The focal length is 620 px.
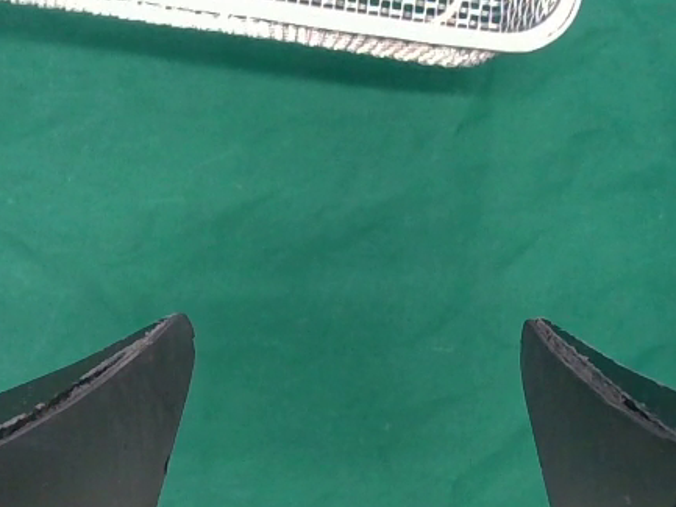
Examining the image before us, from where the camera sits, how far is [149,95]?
264 mm

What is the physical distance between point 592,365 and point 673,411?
2.1cm

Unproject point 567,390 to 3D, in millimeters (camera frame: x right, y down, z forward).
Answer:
(43, 25, 111)

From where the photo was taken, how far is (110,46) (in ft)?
0.85

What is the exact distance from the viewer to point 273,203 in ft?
0.90

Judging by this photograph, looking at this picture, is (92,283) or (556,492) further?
(92,283)

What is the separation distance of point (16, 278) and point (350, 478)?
0.17m

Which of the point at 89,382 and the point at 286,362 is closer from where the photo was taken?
the point at 89,382

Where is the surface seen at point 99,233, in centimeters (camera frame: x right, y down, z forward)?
(-10.1, -0.9, 26.8)

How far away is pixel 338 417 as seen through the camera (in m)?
0.29

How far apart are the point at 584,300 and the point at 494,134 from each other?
0.306 feet

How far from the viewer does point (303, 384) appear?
28.4 centimetres

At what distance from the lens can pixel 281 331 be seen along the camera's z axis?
0.28m

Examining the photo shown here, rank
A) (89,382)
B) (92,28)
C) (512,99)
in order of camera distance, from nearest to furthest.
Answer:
(89,382) < (92,28) < (512,99)

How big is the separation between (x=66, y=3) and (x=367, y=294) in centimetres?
17.0

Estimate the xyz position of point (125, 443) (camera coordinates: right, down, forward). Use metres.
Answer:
(-0.038, 0.034, 0.112)

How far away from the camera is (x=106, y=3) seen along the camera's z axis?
235 millimetres

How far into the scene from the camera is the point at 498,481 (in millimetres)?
300

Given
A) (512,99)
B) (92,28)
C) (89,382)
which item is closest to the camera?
(89,382)

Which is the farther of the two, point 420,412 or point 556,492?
point 420,412

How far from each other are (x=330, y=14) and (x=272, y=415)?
6.92 inches

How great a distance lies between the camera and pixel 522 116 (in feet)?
0.92

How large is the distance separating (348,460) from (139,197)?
0.504ft
